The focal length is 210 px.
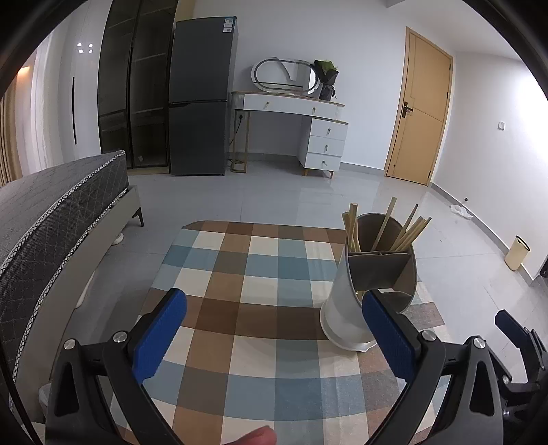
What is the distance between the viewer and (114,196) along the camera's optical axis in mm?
758

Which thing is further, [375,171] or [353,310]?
[375,171]

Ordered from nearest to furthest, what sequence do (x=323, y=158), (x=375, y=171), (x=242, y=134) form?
(x=323, y=158)
(x=242, y=134)
(x=375, y=171)

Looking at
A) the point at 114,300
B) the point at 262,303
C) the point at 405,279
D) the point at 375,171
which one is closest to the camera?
the point at 405,279

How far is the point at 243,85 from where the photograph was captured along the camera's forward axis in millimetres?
1680

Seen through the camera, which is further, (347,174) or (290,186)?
(347,174)

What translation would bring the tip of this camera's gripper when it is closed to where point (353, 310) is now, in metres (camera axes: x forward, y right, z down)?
(0.096, 0.095, 0.056)

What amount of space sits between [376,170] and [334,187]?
1.014 m

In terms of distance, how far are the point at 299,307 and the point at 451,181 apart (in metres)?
3.086

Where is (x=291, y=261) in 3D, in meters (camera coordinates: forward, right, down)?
(0.436, 0.038, 0.057)

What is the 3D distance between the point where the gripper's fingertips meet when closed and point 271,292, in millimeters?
242

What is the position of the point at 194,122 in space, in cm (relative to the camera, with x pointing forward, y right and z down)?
(140.9, -61.4, -86.8)

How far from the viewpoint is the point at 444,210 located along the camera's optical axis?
1.810m

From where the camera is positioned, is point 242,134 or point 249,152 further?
point 249,152

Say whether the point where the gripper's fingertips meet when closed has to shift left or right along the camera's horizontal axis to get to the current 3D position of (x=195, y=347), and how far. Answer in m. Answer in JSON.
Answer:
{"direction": "left", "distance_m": 0.113}

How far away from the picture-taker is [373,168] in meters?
2.325

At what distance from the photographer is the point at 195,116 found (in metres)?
1.379

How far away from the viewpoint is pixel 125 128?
1.385 metres

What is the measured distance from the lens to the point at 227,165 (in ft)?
6.433

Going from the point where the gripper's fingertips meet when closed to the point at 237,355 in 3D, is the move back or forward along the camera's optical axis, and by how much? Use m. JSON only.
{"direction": "forward", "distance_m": 0.130}

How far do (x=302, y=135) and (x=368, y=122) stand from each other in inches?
33.43

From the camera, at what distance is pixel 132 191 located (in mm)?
877

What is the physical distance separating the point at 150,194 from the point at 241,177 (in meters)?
0.757

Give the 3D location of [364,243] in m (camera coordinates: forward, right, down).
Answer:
(0.268, 0.124, 0.013)

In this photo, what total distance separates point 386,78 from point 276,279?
256.4cm

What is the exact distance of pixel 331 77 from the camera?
1543mm

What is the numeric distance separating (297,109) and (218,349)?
66.87 inches
